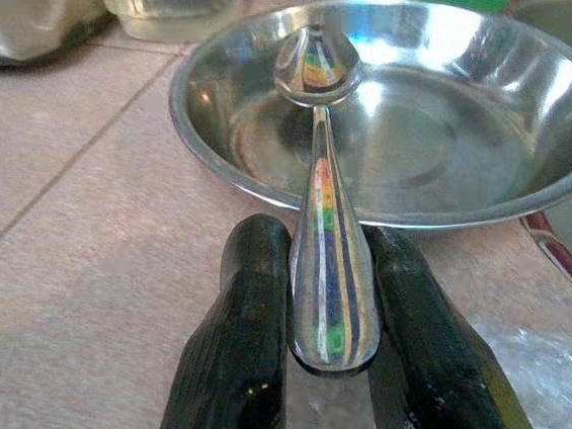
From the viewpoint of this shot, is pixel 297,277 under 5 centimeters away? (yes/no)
No
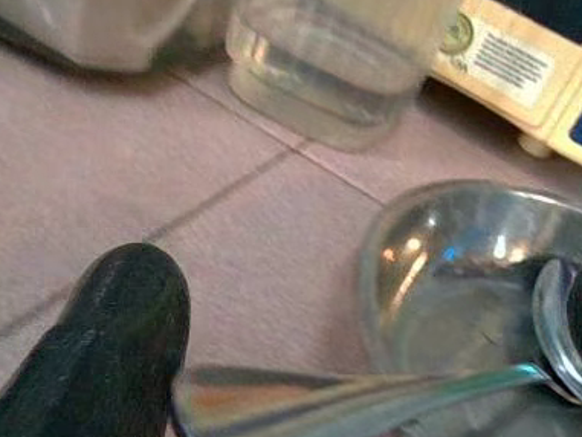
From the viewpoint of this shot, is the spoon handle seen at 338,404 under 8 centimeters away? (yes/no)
No
